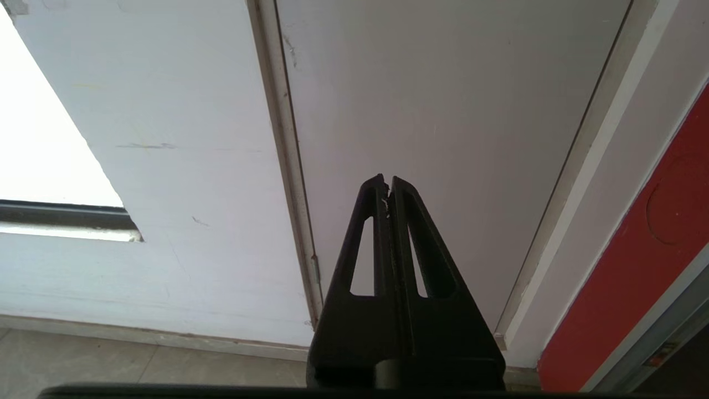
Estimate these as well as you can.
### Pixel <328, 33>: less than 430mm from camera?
no

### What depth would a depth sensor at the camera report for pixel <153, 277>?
1040mm

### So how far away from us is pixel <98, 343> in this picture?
1293mm

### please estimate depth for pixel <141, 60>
622mm

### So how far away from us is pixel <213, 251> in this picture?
928mm

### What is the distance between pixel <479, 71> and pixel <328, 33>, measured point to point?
251mm

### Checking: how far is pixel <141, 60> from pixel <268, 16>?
239mm

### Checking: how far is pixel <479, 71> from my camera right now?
586mm

